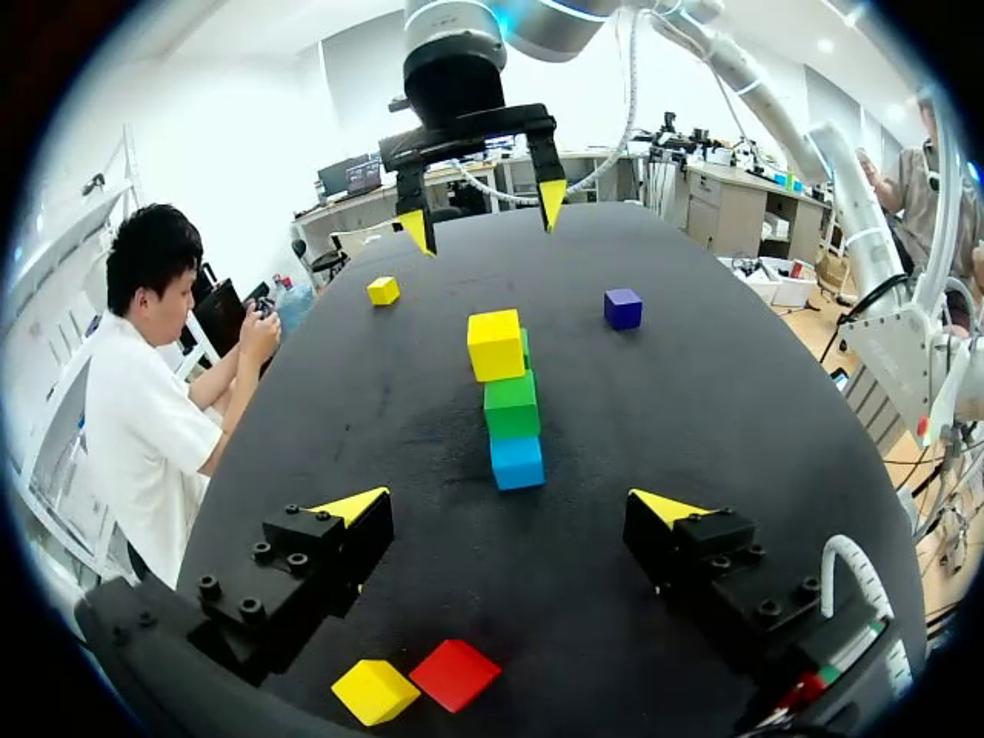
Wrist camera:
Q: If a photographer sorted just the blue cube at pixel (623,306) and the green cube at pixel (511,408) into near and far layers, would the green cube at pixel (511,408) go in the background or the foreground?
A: the foreground
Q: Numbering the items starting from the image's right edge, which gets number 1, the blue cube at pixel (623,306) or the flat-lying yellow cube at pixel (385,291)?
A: the blue cube
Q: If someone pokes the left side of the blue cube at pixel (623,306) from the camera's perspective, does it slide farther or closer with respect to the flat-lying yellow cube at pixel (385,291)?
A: farther
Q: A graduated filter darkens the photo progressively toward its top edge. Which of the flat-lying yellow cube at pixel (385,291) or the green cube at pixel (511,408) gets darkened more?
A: the flat-lying yellow cube
